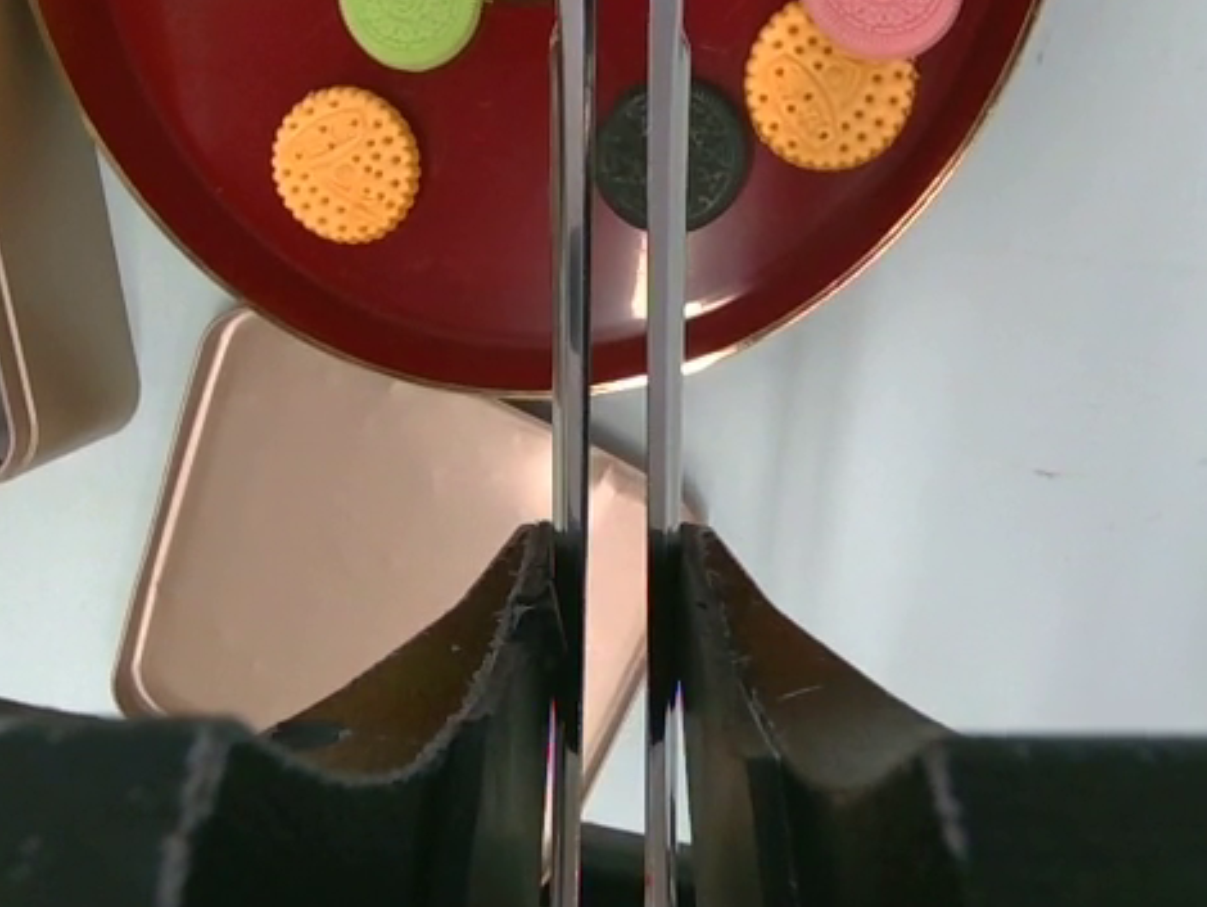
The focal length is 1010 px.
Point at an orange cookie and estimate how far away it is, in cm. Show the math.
Position in the image: (828, 106)
Edges: (751, 60), (896, 137)
Size in pixels = √((896 - 751)² + (137 - 60)²) = 164 px
Physical size ≈ 4.6 cm
Depth = focal length · physical size / size in pixels = 1010 · 4.6 / 164 = 28.3 cm
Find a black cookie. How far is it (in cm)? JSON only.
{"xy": [720, 137], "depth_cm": 28.8}
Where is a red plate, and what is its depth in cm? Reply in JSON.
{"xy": [188, 73], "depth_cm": 32.2}
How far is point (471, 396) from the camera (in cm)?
34.0
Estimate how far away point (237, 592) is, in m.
0.376
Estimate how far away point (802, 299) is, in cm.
28.8
